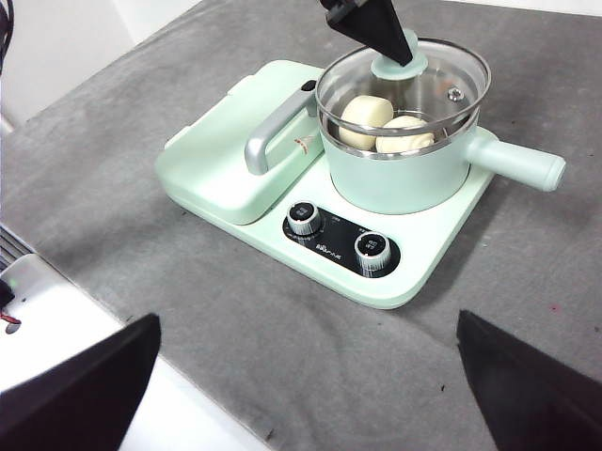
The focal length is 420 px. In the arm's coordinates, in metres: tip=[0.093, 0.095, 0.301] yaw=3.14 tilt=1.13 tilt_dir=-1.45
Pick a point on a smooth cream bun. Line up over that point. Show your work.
Smooth cream bun: at (366, 118)
Spot straight below the gripper: below the image
Offset right in the image ≈ 0.022 m
Offset up in the image ≈ 0.314 m
Image right, in the arm's axes = (cos(yaw), sin(yaw)) = (cos(3.14), sin(3.14)) = (-1.000, 0.002)
Image up, in the arm's axes = (-sin(yaw), cos(yaw)) = (-0.002, -1.000)
Move = offset right * image right + offset up * image up = 0.022 * (-1.000, 0.002) + 0.314 * (-0.002, -1.000) = (-0.023, -0.314) m
Goal = tip + move = (0.093, 0.095) + (-0.023, -0.314) = (0.070, -0.219) m
Length of the move = sqrt((-0.023)^2 + (-0.314)^2) = 0.315 m
Lined up before the move (within 0.02 m)? 0.315 >= 0.02, so no
